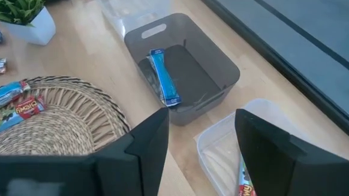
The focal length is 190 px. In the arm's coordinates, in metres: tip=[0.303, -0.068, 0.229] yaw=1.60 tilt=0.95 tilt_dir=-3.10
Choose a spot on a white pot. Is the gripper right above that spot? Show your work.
White pot: pixel (21, 7)
Going straight down, the gripper lands at: (189, 183)
Gap right in the image ≈ -0.321 m
Gap up in the image ≈ 0.285 m
Image right, in the arm's axes = (cos(yaw), sin(yaw)) = (cos(1.60), sin(1.60)) = (-0.029, 1.000)
Image up, in the arm's axes = (-sin(yaw), cos(yaw)) = (-1.000, -0.029)
Move = gap right * image right + gap up * image up = -0.321 * (-0.029, 1.000) + 0.285 * (-1.000, -0.029) = (-0.276, -0.329) m
Goal = tip + move = (0.303, -0.068) + (-0.276, -0.329) = (0.027, -0.397) m
Distance to move = sqrt((-0.276)^2 + (-0.329)^2) = 0.429 m
Lined up (within 0.02 m)? 0.429 >= 0.02, so no
